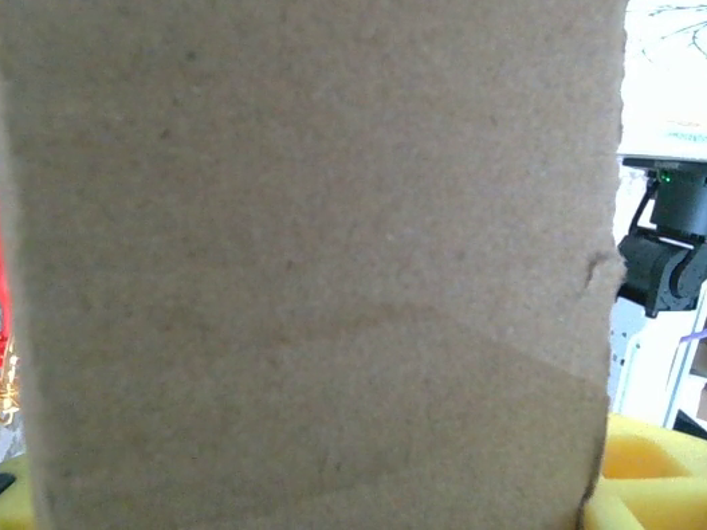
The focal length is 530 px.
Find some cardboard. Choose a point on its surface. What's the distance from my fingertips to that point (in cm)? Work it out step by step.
Where the fingertips would meet: at (368, 407), depth ≈ 9.3 cm
Cardboard: at (306, 126), depth ≈ 5.1 cm
Forward = object depth − fingertip depth = 5.1 − 9.3 = -4.2 cm
Right of the fingertips ≈ -0.7 cm
Down from the fingertips ≈ -4.3 cm
Straight-line distance = √(forward² + right² + down²) = √((-4.2)² + (-0.7)² + (-4.3)²) = 6.1 cm
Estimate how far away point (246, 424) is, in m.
0.050
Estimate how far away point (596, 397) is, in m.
0.061
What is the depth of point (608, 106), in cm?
6.0
